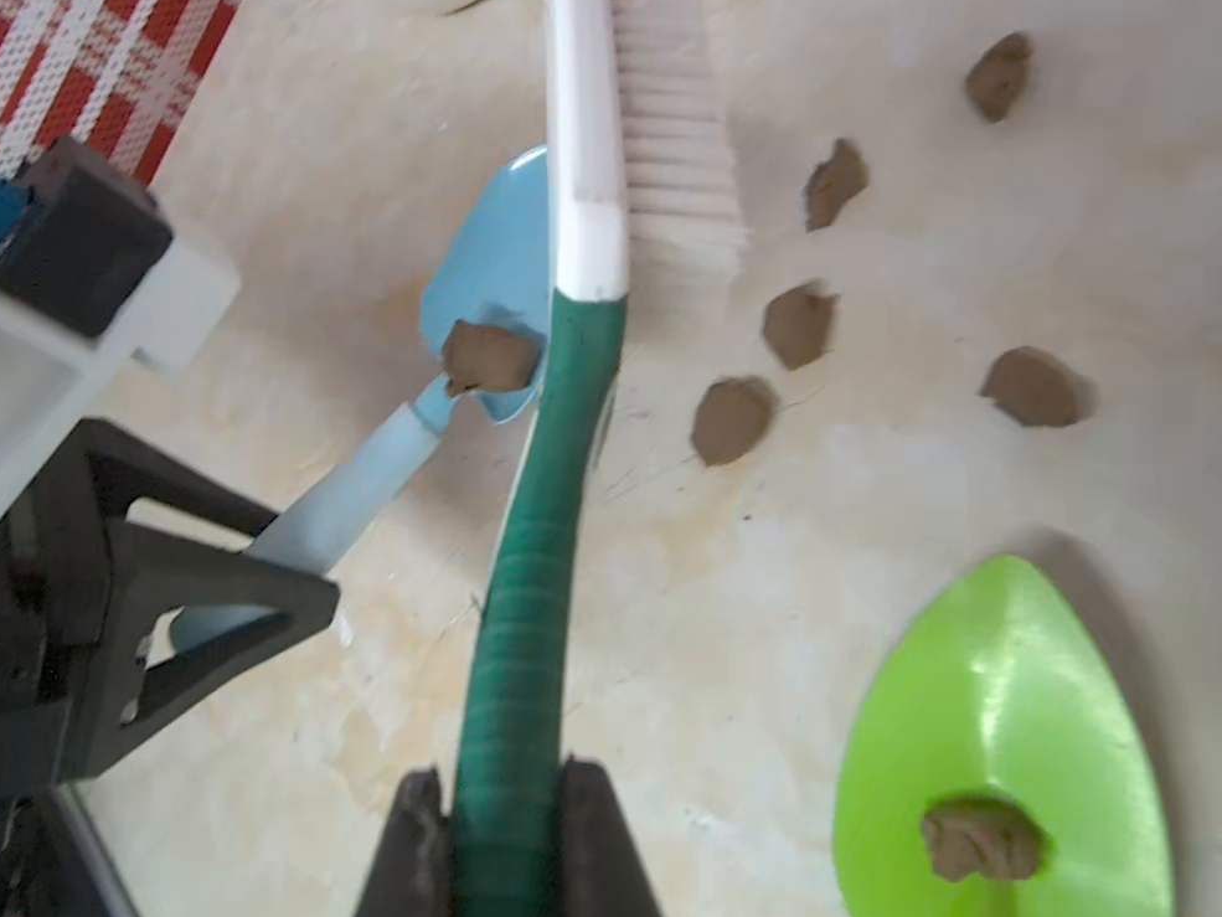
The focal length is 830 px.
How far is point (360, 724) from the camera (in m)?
0.349
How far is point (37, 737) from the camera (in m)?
0.190
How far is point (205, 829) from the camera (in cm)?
38.2
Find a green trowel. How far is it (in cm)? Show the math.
Position in the image: (996, 791)
Edge pixels: (841, 888), (1155, 781)
Size in the image = √((1155 - 841)² + (888 - 781)²) = 332 px
Physical size ≈ 7.8 cm
Distance from the camera = focal length × physical size / size in the image = 830 × 7.8 / 332 = 19.5 cm
